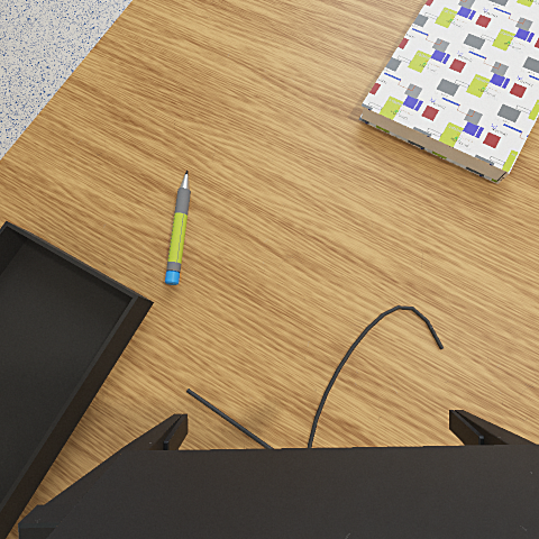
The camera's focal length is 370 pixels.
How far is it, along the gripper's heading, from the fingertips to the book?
About 0.173 m.
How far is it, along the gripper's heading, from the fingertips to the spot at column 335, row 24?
About 0.219 m.
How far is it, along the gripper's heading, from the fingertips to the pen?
About 0.162 m.
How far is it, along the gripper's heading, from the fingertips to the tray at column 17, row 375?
About 0.148 m.
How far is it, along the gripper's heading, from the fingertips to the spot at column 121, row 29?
About 0.234 m.
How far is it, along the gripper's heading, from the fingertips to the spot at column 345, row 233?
About 0.164 m.
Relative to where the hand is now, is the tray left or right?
My answer: left.
